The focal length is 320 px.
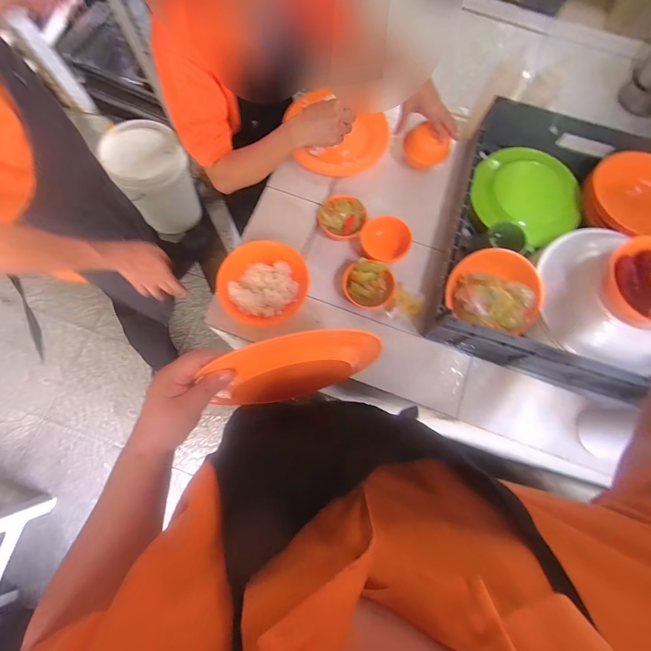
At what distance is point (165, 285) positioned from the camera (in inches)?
27.94

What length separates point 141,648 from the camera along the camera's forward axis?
0.168m

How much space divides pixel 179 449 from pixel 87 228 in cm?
100.2

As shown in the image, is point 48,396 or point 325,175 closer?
point 325,175

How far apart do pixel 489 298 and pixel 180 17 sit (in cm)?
73.6

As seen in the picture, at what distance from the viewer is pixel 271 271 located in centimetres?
65.5

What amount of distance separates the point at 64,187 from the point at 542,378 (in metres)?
1.021

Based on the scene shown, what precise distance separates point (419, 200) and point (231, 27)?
53.8 centimetres

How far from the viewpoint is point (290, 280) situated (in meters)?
0.647

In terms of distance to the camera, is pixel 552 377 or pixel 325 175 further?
pixel 325 175

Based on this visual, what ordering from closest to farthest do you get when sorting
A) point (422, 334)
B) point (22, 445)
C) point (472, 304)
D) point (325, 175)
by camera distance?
point (472, 304) < point (422, 334) < point (325, 175) < point (22, 445)

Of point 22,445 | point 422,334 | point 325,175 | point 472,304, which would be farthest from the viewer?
point 22,445

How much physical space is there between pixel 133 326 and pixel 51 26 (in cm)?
150.7

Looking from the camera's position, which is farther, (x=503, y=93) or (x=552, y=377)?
(x=503, y=93)

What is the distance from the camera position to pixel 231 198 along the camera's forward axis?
3.133 feet

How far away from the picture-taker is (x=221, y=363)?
341 millimetres

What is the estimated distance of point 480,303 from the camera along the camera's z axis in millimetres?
613

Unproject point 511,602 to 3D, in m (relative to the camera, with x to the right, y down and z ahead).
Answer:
(0.111, 0.164, 0.191)

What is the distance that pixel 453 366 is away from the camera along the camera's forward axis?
0.652 metres

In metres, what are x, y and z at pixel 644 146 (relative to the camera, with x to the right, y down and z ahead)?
(0.696, -0.390, 0.700)

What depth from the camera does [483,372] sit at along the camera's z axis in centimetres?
64.8

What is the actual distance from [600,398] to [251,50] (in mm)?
965

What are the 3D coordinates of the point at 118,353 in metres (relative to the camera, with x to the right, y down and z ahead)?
(-0.948, 0.130, 1.467)
